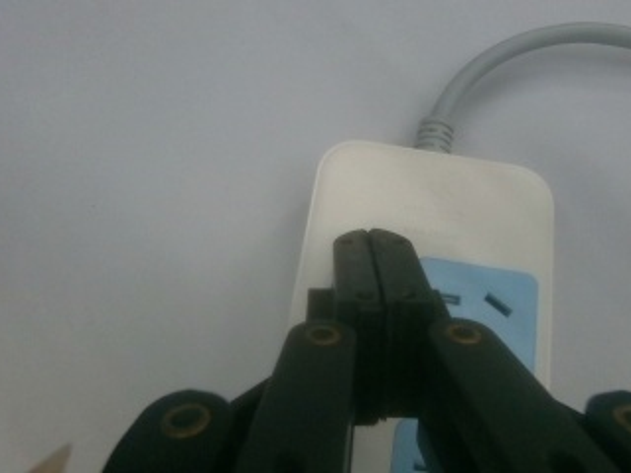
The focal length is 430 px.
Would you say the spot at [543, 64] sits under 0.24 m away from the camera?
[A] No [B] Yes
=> B
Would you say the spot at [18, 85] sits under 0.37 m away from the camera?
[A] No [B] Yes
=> B
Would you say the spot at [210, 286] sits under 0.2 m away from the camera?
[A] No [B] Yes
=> B
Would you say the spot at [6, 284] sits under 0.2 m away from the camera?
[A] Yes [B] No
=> A
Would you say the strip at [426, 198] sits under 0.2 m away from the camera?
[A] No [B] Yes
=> B
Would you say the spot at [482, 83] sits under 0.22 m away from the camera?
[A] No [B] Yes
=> B
